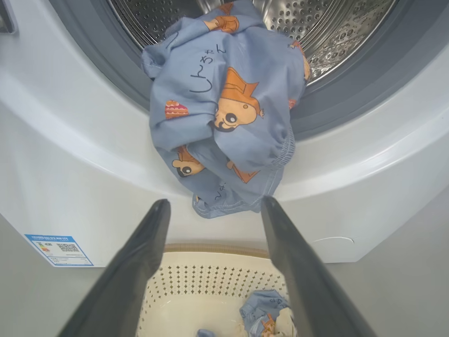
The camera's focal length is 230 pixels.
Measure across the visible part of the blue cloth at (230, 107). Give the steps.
True size ≈ 12.3 cm
Opposite edges: (150, 119), (299, 98)
Size in the image = √((299 - 150)² + (119 - 98)²) = 150 px
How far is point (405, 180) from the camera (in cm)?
27.7
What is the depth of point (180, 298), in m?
0.399
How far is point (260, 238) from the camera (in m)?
0.361
